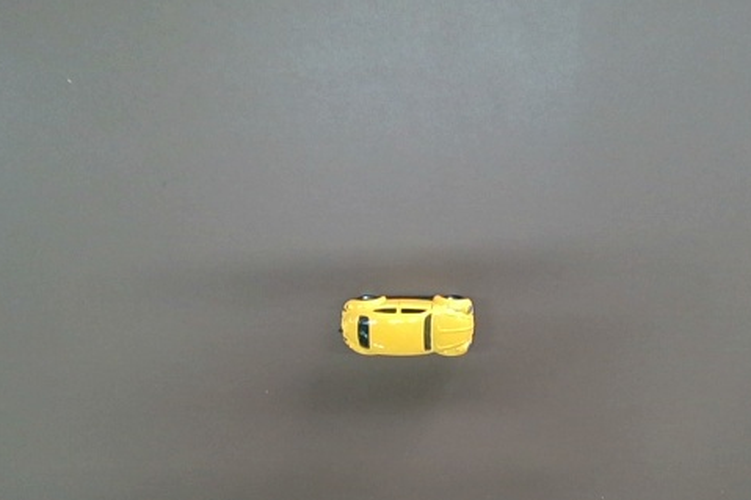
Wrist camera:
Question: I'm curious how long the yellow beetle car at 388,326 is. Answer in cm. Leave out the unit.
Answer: 10.5

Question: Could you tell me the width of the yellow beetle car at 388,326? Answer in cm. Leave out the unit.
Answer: 4.8

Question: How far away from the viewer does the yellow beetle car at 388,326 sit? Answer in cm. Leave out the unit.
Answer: 46.5

